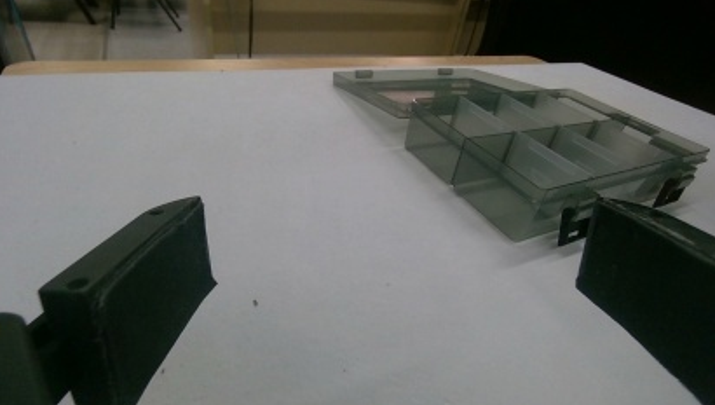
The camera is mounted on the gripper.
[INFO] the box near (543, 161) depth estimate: 0.251 m
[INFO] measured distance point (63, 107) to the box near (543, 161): 0.362 m
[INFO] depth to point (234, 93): 0.355 m
